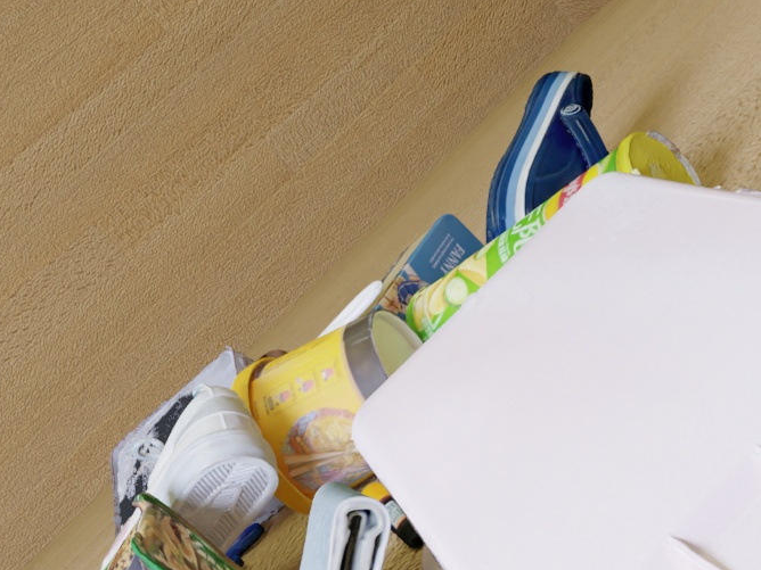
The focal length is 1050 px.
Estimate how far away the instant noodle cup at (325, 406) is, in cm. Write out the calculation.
Opposite edges: (251, 415), (421, 341)
True size ≈ 12.8 cm
Size in pixels = √((421 - 251)² + (415 - 341)²) = 185 px
Distance = focal length · true size / size in pixels = 1050 · 12.8 / 185 = 72.6 cm
